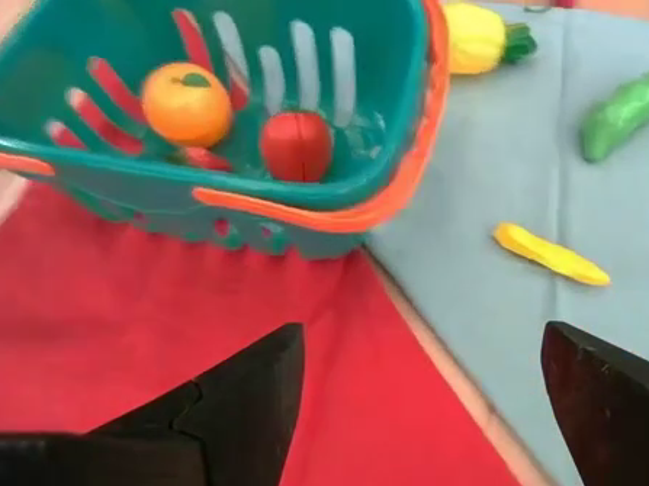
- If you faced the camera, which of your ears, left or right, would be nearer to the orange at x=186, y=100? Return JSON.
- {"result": "right"}
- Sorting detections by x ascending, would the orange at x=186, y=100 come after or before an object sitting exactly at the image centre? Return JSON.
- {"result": "before"}
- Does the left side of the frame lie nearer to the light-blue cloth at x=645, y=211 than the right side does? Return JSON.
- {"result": "no"}
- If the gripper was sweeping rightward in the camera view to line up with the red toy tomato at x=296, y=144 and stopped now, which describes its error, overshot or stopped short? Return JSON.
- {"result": "overshot"}
